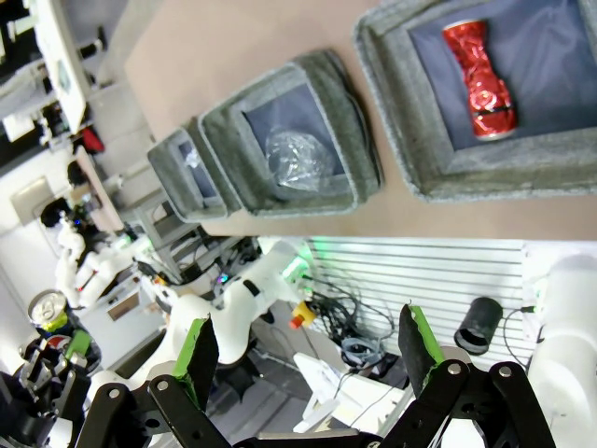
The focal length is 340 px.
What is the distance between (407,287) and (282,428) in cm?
403.1

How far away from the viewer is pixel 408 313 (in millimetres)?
126

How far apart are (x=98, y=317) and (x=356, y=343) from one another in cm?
507.2

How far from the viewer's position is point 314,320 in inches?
45.33

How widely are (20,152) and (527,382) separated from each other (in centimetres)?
635.4

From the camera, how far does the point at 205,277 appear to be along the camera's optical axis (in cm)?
271.6

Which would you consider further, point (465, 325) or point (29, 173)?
point (29, 173)

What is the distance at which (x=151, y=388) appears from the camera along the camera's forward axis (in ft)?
0.30

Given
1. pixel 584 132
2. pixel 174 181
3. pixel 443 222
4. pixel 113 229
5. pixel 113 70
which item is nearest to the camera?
pixel 584 132

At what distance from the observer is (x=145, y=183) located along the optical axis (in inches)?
132.07

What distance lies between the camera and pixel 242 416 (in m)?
4.14

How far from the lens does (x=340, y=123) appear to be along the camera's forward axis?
42.5cm

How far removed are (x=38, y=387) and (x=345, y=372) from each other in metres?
0.94

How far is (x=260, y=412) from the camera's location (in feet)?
13.74

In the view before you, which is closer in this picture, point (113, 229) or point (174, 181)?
point (174, 181)

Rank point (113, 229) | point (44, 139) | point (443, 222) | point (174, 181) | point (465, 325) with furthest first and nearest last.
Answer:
point (44, 139)
point (113, 229)
point (174, 181)
point (465, 325)
point (443, 222)

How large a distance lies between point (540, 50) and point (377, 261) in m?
0.63

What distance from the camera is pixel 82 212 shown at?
2.23 metres

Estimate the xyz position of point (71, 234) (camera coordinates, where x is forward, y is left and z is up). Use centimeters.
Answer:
(207.6, 161.1, -1.3)

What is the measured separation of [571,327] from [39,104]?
5859 millimetres

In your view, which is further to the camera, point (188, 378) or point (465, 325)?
point (465, 325)

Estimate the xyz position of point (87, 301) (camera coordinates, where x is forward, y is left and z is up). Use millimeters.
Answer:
(2146, 1535, -505)

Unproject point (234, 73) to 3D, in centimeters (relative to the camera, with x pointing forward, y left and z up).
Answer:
(57.9, 11.6, 29.4)
